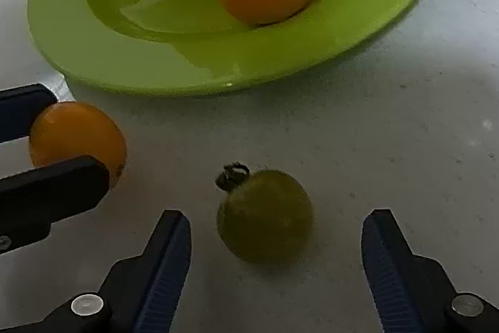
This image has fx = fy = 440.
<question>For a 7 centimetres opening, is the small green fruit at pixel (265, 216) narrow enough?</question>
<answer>Yes</answer>
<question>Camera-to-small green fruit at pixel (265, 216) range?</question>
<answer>11.9 centimetres</answer>
